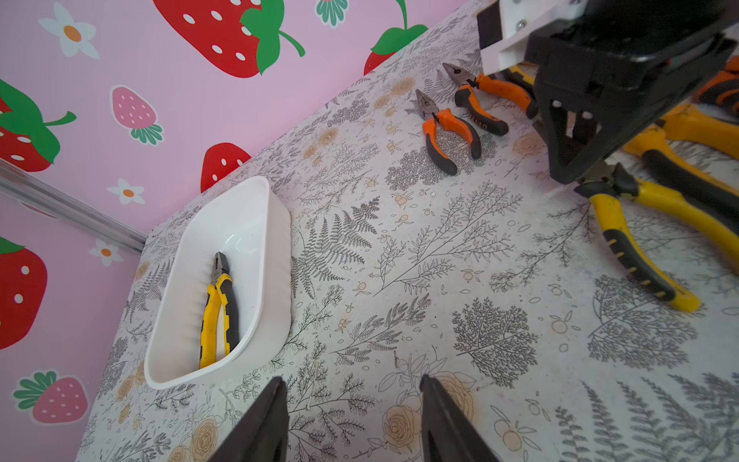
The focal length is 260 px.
[INFO] point (582, 33) depth from viewpoint: 12 centimeters
[INFO] farther-by point (251, 94) vs point (242, 305): 16 centimeters
[INFO] 3D distance between point (91, 343) and point (69, 388): 7 centimeters
[INFO] point (91, 343) z-depth: 47 centimeters
[INFO] point (582, 33) to point (251, 94) dist: 52 centimeters
